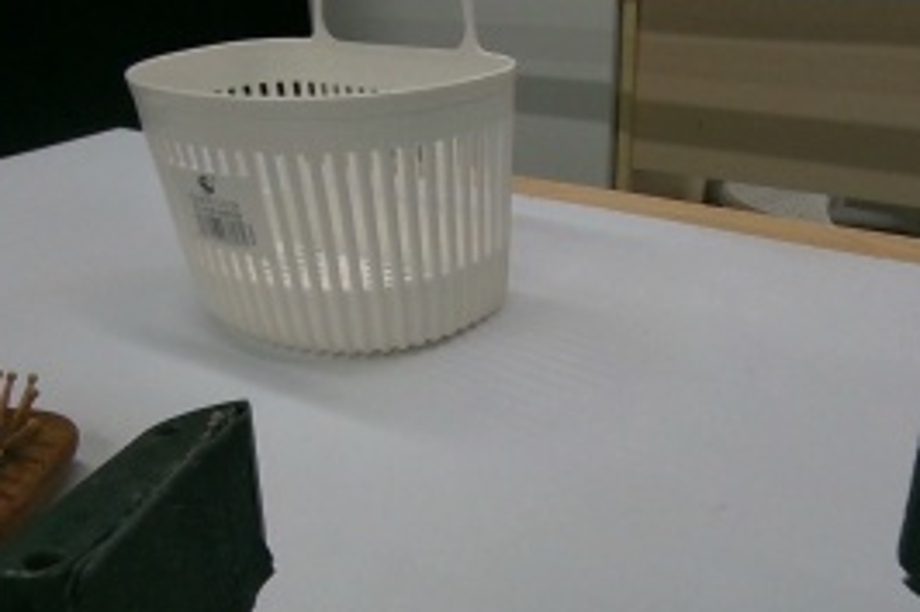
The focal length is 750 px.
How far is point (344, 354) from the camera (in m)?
0.300
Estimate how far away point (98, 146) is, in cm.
59.2
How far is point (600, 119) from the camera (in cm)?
148.2
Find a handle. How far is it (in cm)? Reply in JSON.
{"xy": [472, 46], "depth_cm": 31.0}
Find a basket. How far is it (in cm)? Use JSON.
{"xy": [333, 143], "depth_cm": 25.0}
